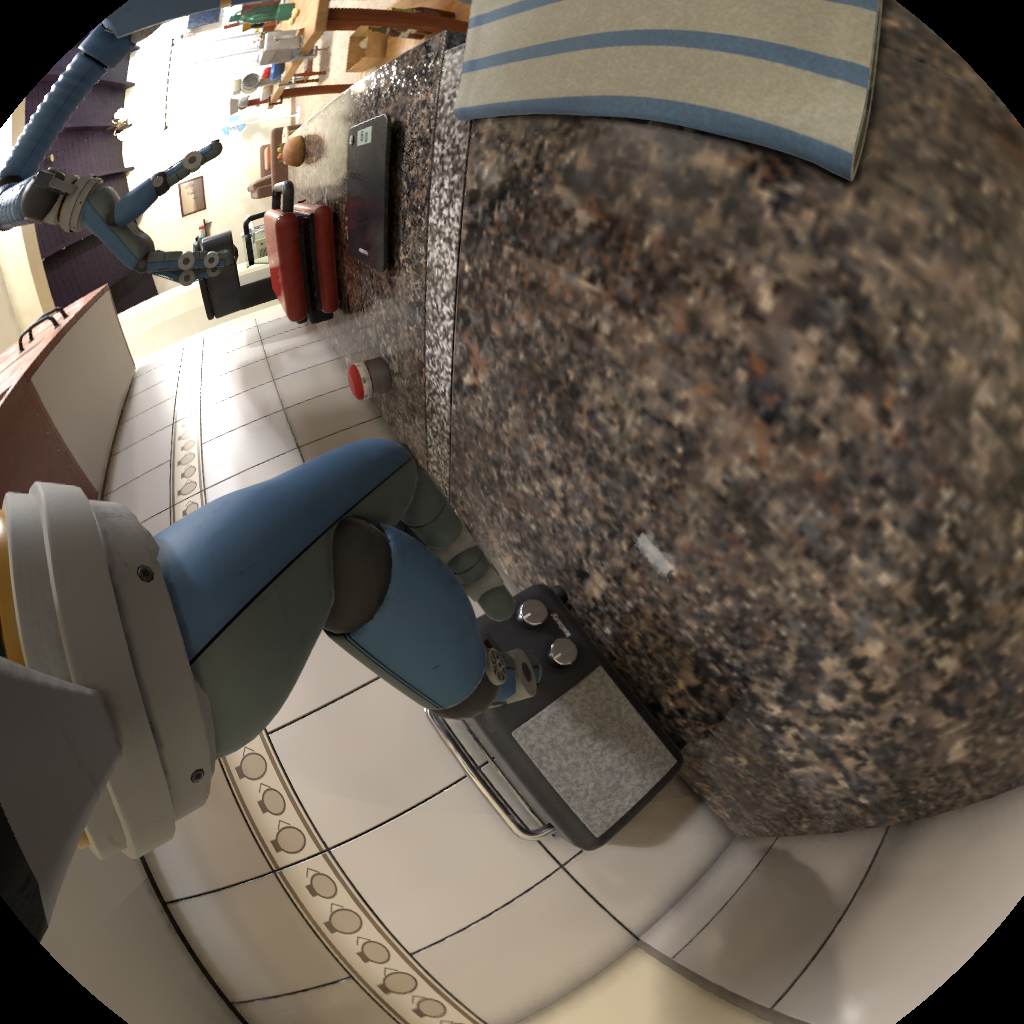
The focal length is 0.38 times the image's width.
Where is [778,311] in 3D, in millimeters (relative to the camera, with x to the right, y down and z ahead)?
(124, -94, 133)

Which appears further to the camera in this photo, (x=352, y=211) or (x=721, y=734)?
(x=352, y=211)

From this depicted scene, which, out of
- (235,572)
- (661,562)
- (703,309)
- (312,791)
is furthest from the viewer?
(312,791)

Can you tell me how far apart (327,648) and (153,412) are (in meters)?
0.844

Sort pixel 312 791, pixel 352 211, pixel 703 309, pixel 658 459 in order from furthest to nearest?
pixel 352 211 → pixel 312 791 → pixel 658 459 → pixel 703 309

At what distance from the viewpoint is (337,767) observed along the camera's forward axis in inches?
12.85

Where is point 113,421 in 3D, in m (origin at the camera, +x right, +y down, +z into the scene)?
(-1.030, -0.234, 0.593)

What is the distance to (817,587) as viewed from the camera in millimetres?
167

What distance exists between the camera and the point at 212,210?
330.7 centimetres

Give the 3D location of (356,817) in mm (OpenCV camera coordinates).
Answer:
(-164, 323, 294)

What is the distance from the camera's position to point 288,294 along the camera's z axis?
55.8 centimetres

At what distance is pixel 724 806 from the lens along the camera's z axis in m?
0.299

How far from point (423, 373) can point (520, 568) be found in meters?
0.279

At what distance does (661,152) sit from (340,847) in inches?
24.23

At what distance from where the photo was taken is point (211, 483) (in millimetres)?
548

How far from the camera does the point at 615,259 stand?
7.51 inches

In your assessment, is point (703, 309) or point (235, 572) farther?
point (703, 309)

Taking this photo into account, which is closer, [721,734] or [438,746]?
[721,734]

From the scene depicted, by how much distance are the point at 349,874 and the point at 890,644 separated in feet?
1.636

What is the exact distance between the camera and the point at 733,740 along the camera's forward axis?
262mm

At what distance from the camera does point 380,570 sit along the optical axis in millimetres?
111

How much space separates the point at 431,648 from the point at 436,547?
0.119 metres

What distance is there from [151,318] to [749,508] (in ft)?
8.667
